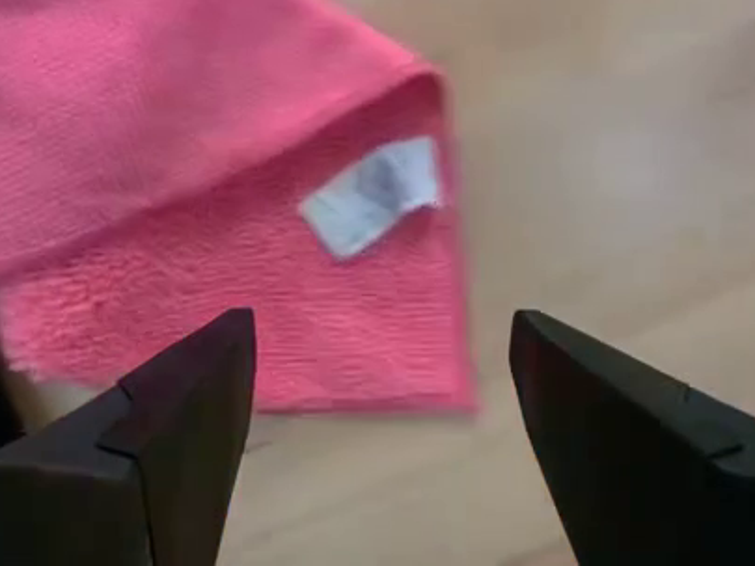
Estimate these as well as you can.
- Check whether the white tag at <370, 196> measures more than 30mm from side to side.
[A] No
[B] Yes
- [A] No
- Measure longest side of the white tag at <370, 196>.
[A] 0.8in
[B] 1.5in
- [B] 1.5in
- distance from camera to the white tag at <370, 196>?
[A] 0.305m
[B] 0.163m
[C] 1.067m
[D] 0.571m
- [B] 0.163m
